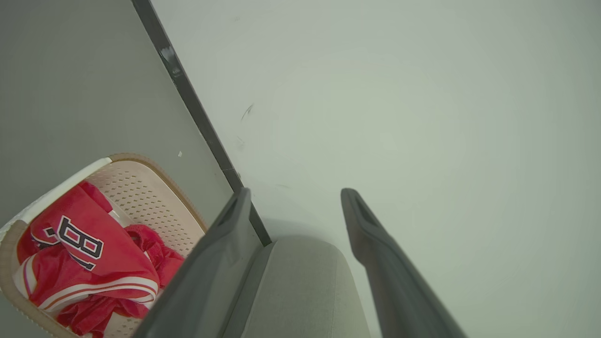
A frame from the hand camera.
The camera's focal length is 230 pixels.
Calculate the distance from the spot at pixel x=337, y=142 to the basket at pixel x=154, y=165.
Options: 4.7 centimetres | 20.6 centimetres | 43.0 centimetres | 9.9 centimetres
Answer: 43.0 centimetres
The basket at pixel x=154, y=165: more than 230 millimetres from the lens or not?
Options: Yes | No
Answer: Yes
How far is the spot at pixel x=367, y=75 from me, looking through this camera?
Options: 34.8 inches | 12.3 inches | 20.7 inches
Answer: 20.7 inches
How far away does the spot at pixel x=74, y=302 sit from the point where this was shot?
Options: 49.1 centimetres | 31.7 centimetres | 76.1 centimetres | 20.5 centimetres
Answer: 31.7 centimetres
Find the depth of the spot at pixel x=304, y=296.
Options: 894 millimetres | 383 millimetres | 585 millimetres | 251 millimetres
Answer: 585 millimetres
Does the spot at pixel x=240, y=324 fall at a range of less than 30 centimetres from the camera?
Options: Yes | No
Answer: No
